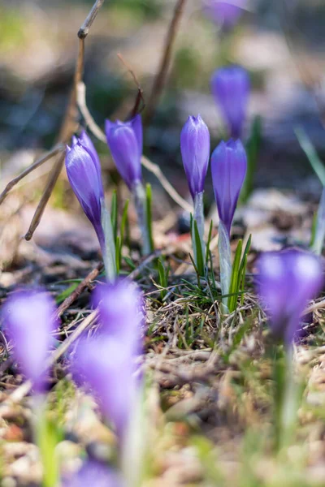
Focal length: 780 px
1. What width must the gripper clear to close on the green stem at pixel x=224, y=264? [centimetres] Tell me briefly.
Something like 0.5 cm.
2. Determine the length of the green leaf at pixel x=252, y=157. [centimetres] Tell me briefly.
Roughly 5.4 cm.
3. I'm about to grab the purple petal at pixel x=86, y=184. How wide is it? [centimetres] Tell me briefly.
Around 1.2 cm, I'd say.
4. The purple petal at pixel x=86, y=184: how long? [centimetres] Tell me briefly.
That's around 4.1 cm.
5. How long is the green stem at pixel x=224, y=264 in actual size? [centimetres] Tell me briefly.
About 3.7 cm, I think.
